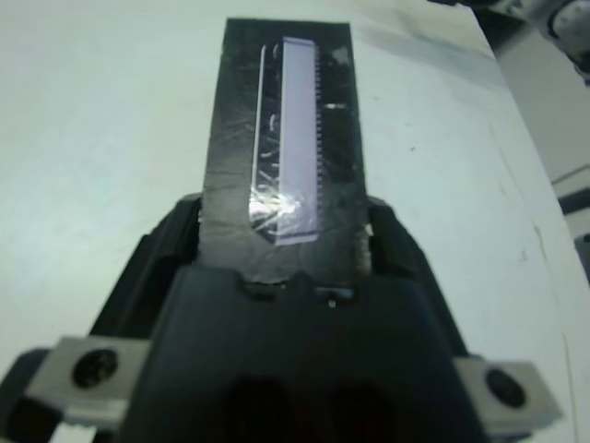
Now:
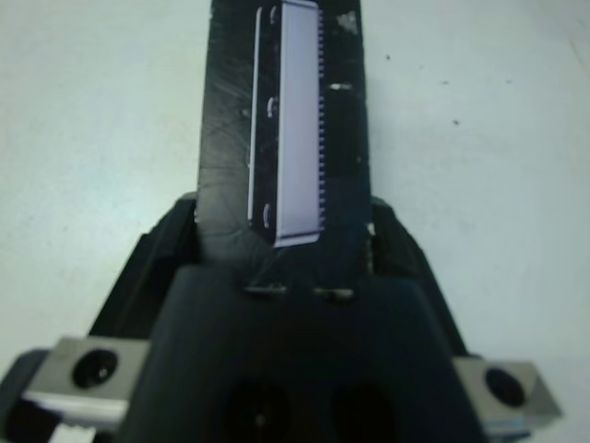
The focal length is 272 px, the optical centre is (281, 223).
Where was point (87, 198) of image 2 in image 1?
[149, 121]
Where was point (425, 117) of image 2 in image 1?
[389, 143]
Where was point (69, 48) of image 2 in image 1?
[154, 29]
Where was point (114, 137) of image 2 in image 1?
[178, 91]
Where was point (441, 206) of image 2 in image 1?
[395, 195]
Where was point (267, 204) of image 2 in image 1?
moved
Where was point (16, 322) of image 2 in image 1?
[66, 186]
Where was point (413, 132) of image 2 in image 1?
[381, 149]
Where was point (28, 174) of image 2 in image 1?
[104, 93]
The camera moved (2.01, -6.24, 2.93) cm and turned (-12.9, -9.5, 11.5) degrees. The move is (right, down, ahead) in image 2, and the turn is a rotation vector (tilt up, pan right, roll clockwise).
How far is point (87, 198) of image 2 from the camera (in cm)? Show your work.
In image 1: (149, 121)
Lens distortion: small
With the camera's turn undone = (149, 121) rotated by (12.9, 9.5, -11.5) degrees = (167, 81)
Disparity in y = 81 − 198 = -117 px
Pixels from centre = 81 − 223 = -142 px
Depth = (focal length × move down − pixels from centre × move ahead) / disparity = (272 × (-6.24) − (-142) × 2.93) / (-117) = (-1697.28 − (-416.06)) / (-117) = -1281.22 / (-117) = 11.0 cm
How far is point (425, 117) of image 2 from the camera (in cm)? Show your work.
In image 1: (389, 143)
Lens distortion: small
With the camera's turn undone = (389, 143) rotated by (12.9, 9.5, -11.5) degrees = (432, 30)
Disparity in y = 30 − 117 = -87 px
Pixels from centre = 30 − 223 = -193 px
Depth = (focal length × move down − pixels from centre × move ahead) / disparity = (272 × (-6.24) − (-193) × 2.93) / (-87) = (-1697.28 − (-565.49)) / (-87) = -1131.79 / (-87) = 13.0 cm
